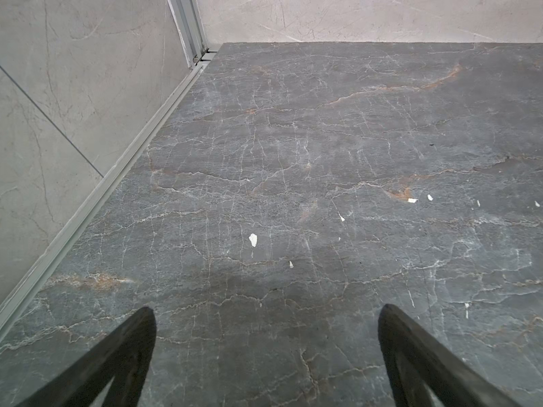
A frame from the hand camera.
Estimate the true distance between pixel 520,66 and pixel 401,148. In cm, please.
My estimate is 20.9 cm.
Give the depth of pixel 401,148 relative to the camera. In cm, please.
About 21.6 cm.
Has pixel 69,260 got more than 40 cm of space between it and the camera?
nope
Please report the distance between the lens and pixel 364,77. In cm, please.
It's 28.7 cm away.
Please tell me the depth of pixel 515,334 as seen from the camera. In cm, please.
13.4 cm.
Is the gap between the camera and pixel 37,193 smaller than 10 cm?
nope
